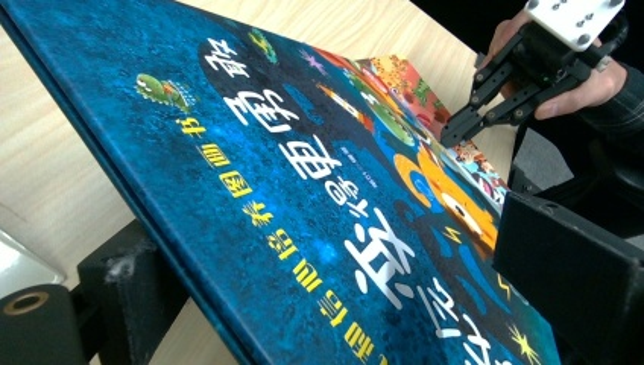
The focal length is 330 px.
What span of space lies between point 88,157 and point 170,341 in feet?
0.437

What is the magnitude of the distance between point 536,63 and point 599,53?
0.133ft

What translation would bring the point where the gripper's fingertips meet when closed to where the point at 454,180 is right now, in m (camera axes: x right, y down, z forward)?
(0.096, -0.008, 0.149)

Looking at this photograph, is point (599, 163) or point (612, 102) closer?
point (612, 102)

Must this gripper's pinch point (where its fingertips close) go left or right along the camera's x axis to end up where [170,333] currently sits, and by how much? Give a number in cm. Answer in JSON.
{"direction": "left", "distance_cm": 10.0}

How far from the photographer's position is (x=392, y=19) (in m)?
0.470

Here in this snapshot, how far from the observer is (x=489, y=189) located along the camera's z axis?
0.314m

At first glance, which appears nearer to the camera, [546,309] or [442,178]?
[546,309]

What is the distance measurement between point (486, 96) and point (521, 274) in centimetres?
25.8

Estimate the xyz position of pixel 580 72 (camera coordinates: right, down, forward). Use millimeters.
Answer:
(209, -88, 262)

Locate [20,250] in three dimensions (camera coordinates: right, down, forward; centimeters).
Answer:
(-16.8, 3.8, 18.3)

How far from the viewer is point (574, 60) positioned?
258 millimetres

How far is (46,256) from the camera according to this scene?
0.615 feet

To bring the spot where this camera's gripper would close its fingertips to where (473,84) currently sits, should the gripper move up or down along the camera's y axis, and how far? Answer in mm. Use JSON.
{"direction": "up", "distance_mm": 98}

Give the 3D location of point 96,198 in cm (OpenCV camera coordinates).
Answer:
(-14.5, 1.1, 21.1)

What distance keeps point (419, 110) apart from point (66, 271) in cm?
31.5

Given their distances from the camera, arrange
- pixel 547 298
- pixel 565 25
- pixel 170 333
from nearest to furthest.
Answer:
pixel 547 298, pixel 170 333, pixel 565 25

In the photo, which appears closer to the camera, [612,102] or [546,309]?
[546,309]

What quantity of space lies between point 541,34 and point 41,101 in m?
0.379

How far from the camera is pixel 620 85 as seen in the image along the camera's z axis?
11.90 inches

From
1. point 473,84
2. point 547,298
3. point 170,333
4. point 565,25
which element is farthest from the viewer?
point 473,84

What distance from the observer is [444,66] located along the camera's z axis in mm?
462

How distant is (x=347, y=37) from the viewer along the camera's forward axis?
0.406m

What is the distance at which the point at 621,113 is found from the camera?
1.079 feet

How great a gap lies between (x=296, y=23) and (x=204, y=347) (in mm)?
340

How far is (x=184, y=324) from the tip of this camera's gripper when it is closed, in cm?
15.0

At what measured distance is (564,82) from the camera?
27.1 centimetres
